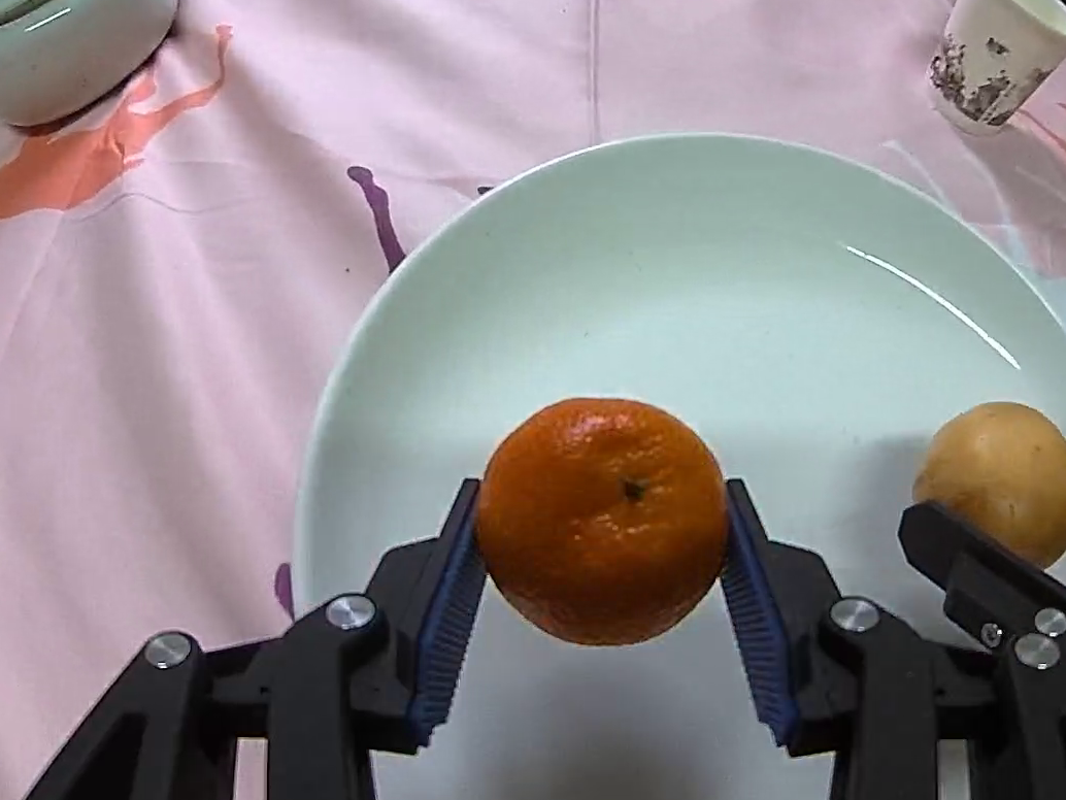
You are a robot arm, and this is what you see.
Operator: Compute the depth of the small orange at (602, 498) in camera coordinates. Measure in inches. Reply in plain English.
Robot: The depth of the small orange at (602, 498) is 3.7 in.
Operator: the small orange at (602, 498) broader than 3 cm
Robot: Yep
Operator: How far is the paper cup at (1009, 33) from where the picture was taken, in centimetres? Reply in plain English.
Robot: The paper cup at (1009, 33) sits 23.0 cm from the camera.
